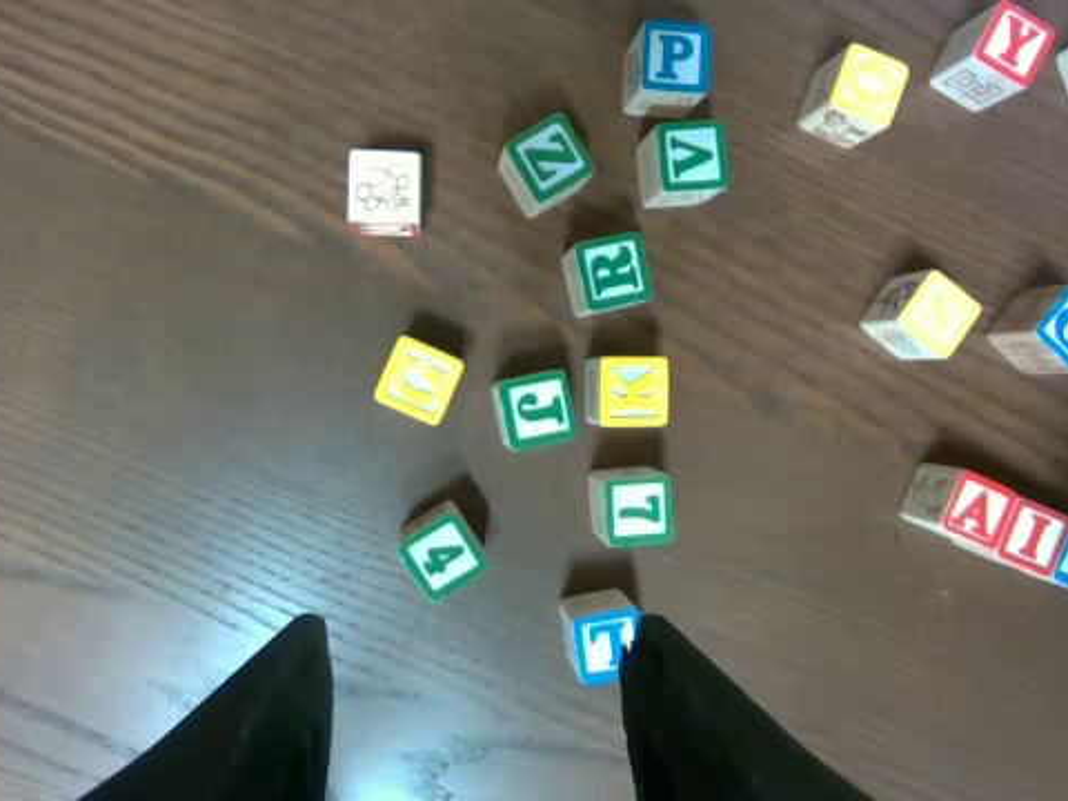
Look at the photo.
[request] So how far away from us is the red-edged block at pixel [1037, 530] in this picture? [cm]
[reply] 32.7 centimeters
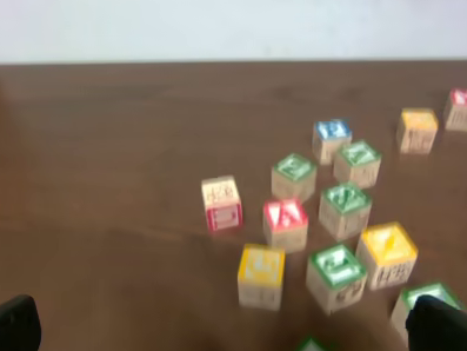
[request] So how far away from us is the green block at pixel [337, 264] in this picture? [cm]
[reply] 26.4 centimeters
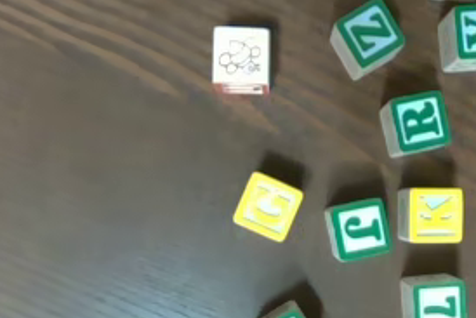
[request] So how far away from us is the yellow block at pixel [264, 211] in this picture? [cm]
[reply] 30.6 centimeters
